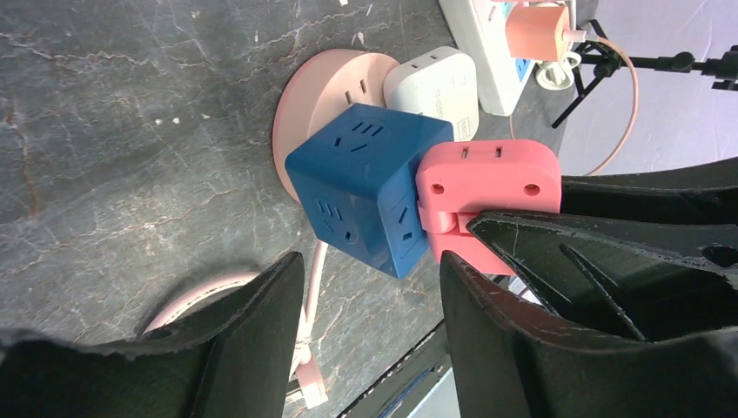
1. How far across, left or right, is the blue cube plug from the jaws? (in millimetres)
left 8 mm
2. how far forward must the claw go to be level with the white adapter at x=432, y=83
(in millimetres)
112 mm
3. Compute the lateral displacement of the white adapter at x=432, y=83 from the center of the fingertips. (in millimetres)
right 35 mm
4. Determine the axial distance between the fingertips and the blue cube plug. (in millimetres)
37 mm
